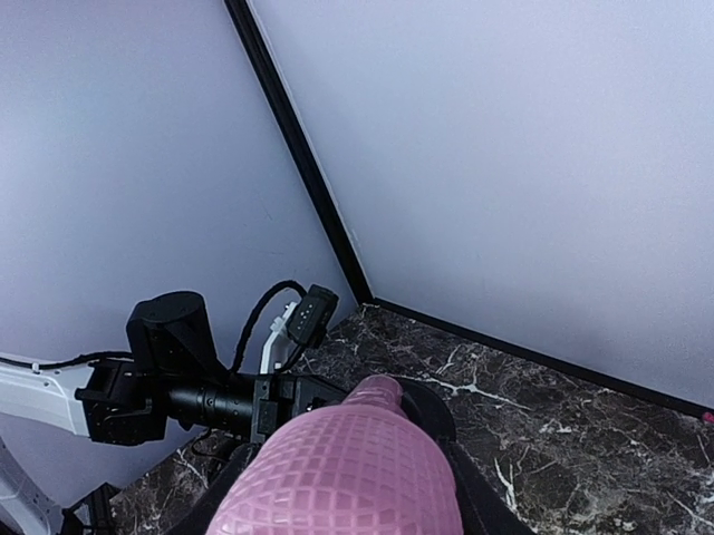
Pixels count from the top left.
[request] How long would a straight line from the spot at pixel (172, 438) to the spot at pixel (155, 459) be? In millimetres, please. Tell me briefly.
[reply] About 73 millimetres apart.
[request] Measure how far the spot at pixel (340, 223) and the spot at pixel (495, 77) are from each other. In millimetres, please. Tell me briefly.
[reply] Best guess: 492 millimetres.
[request] Range to the spot at pixel (495, 77)? In millimetres, please. Tell me briefly.
[reply] Approximately 369 millimetres.
[request] Does the camera see the spot at pixel (172, 438) at a greater distance than the spot at pixel (549, 94)? Answer yes or no.
[reply] yes
[request] How far is the spot at pixel (340, 223) from me, looking through this camera? In millimetres, please. Tell me briefly.
[reply] Somewhere near 812 millimetres.
[request] How far is the spot at pixel (610, 233) from me, looking through this camera? In millimetres, please. Tell me briefly.
[reply] I'd say 360 millimetres.
